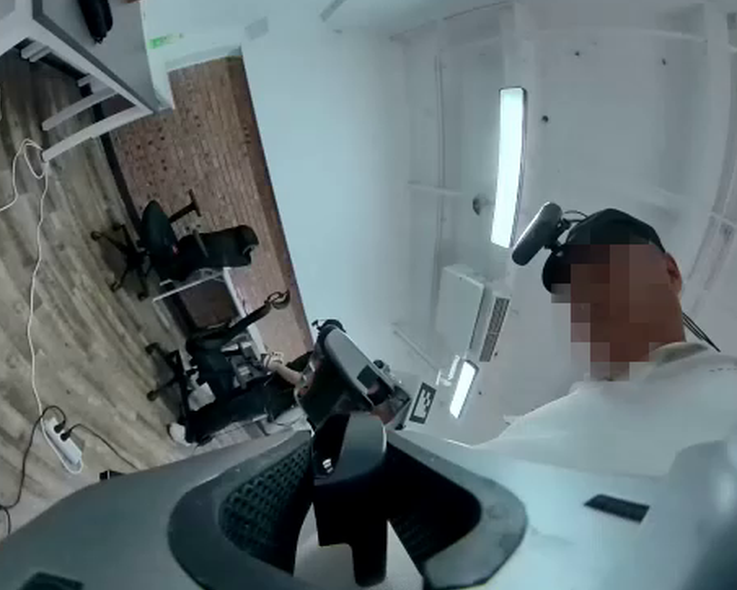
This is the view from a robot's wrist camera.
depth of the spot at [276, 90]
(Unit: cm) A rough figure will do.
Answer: 176cm.
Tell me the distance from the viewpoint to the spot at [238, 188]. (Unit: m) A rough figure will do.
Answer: 2.14m.
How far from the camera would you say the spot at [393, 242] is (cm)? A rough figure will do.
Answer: 317cm.
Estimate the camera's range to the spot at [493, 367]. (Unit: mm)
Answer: 2975mm.
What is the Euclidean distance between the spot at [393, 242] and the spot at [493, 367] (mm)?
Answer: 2063mm.
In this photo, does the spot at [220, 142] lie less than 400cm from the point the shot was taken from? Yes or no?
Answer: Yes.
